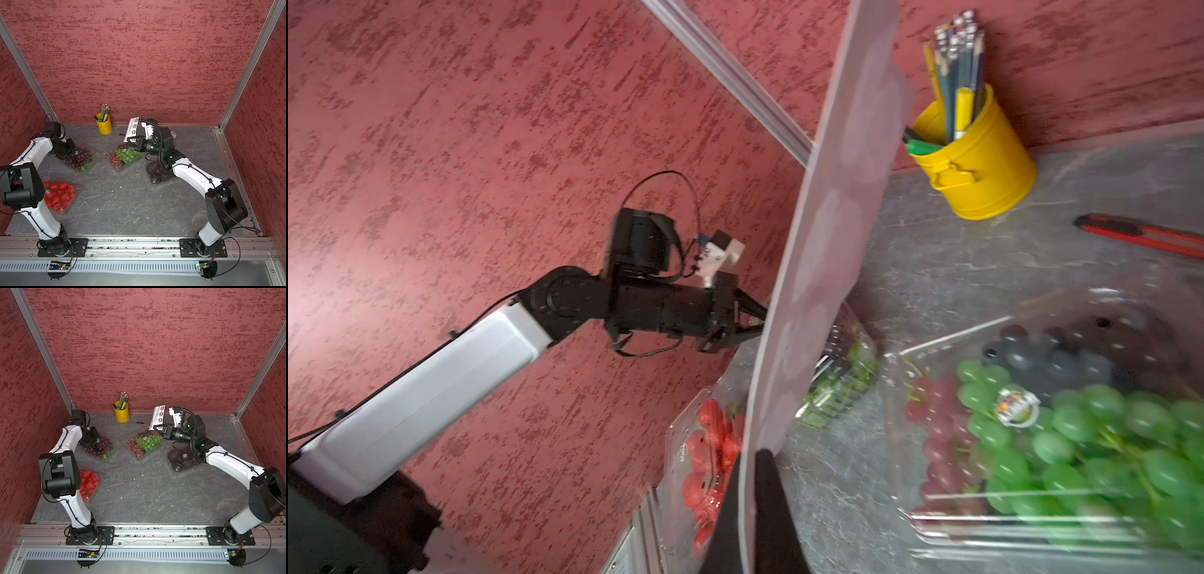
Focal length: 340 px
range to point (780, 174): 72.4 cm.
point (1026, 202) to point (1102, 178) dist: 6.0 cm.
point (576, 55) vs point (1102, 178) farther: Point (576, 55).
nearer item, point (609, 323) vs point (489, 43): Point (609, 323).
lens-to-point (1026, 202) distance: 37.7 cm.
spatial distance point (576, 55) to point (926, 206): 59.6 cm.
